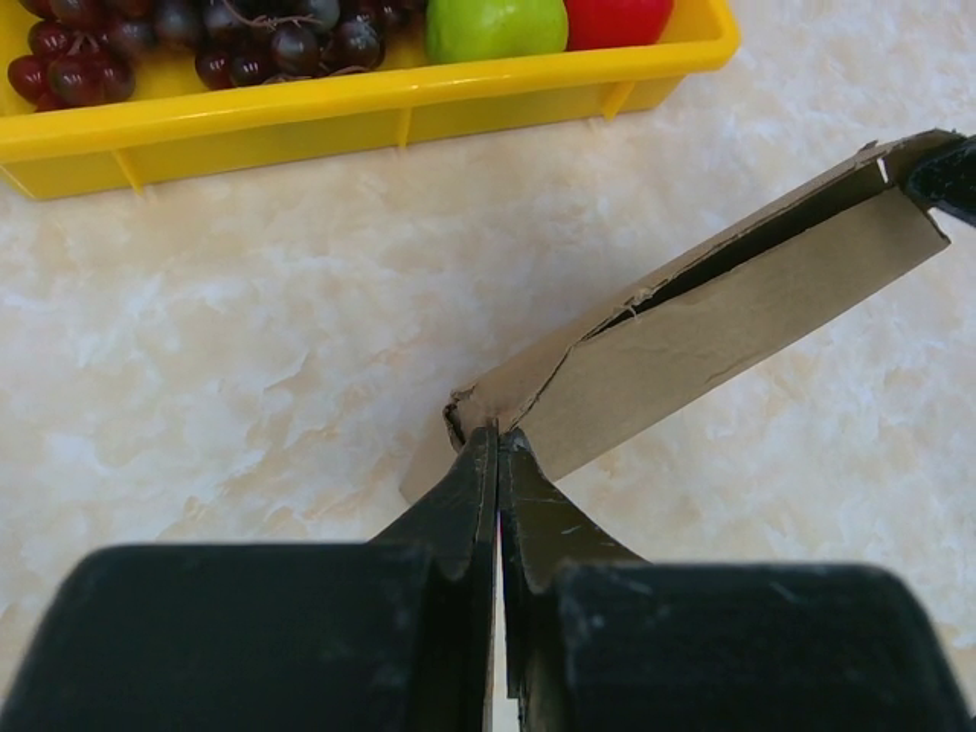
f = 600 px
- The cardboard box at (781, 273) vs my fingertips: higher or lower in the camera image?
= higher
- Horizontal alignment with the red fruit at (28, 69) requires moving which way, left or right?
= left
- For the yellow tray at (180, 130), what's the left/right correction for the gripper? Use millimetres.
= left by 125
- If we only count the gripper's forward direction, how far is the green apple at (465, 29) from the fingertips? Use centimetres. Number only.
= 21.9
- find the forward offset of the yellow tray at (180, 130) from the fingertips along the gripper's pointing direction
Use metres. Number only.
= 0.136
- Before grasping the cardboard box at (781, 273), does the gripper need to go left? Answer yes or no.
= no
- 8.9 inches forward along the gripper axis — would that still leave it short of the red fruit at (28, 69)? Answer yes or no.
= no
